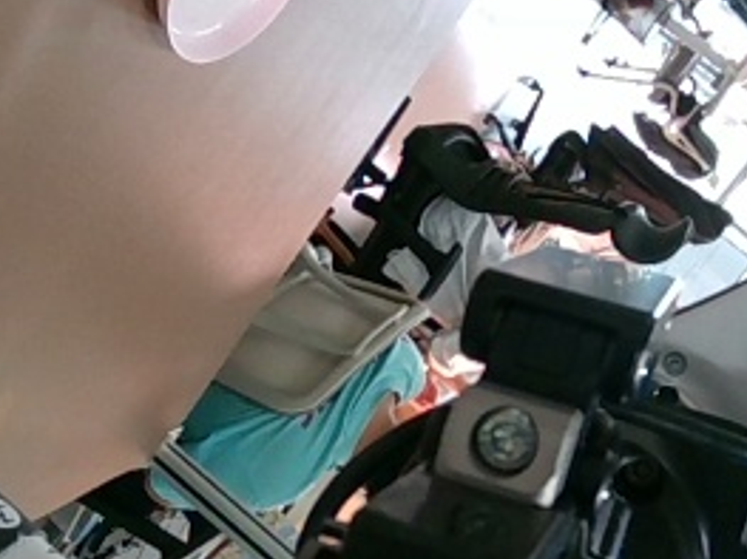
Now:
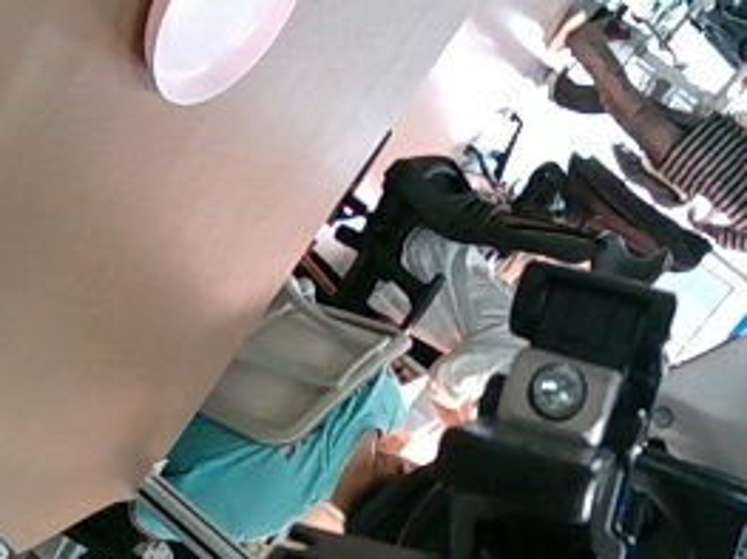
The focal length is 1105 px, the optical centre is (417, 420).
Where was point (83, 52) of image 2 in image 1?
[94, 6]
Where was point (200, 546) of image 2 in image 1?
[215, 514]
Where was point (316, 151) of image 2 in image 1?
[333, 116]
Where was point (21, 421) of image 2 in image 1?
[34, 386]
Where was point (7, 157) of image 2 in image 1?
[17, 115]
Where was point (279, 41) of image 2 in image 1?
out of view
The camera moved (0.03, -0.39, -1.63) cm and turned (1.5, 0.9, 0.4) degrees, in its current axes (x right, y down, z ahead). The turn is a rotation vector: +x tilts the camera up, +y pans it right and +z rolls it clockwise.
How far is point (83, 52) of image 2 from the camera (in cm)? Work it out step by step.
In image 1: (94, 6)
Lens distortion: small
With the camera's turn undone = (94, 6) rotated by (-1.5, -0.9, -0.4) degrees = (75, 39)
Disparity in y = 39 - 52 = -13 px
Pixels from centre = 39 - 420 = -381 px
Depth = (focal length * move down - pixels from centre * move ahead) / disparity = (1105 * (-0.39) - (-381) * (-1.63)) / (-13) = (-430.95 - 621.03) / (-13) = -1051.98 / (-13) = 80.9 cm
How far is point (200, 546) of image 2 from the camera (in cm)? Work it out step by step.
In image 1: (215, 514)
Lens distortion: small
With the camera's turn undone = (215, 514) rotated by (-1.5, -0.9, -0.4) degrees = (197, 545)
Disparity in x = 197 - 200 = -3 px, too small to triangulate
Depth by eye: about 164.3 cm
